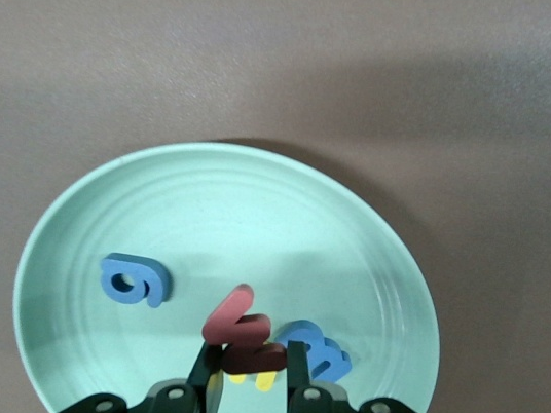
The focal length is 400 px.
camera to the green plate at pixel column 224, row 211 distance pls
(in centimetres) Round it.
Answer:
~19 centimeters
camera to the blue comb-shaped letter at pixel column 319, row 351 distance pls
(in centimetres) Round it.
Answer:
~19 centimeters
camera to the point at column 447, row 215 distance pls
(in centimetres) Round it.
Answer:
~18 centimeters
camera to the point at column 398, row 338 distance pls
(in centimetres) Round it.
Answer:
~18 centimeters
camera to the point at column 446, row 326 distance pls
(in centimetres) Round it.
Answer:
~20 centimeters
camera to the point at column 315, row 223 distance pls
(in centimetres) Round it.
Answer:
~18 centimeters
Under 42 centimeters from the camera, the point at column 59, row 144? Return a boolean.
Answer:
true
The point at column 155, row 332 or the point at column 431, row 202: which one is farther away from the camera?
Answer:
the point at column 155, row 332
